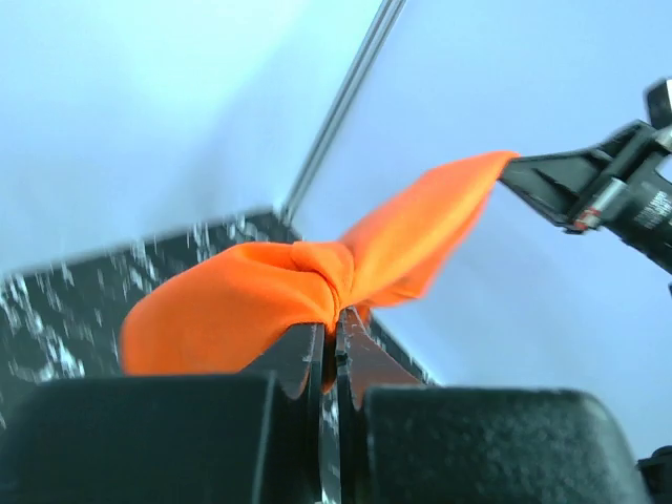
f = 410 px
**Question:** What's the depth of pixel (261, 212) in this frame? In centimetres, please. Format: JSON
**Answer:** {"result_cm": 105.0}

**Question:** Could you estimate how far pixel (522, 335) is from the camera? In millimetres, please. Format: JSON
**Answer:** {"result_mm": 834}

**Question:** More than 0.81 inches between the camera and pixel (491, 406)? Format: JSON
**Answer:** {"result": true}

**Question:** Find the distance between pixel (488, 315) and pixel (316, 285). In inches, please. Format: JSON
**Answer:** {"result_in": 32.2}

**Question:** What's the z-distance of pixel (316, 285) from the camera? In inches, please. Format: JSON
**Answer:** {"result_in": 4.9}

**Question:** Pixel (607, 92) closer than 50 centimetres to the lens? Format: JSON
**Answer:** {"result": false}

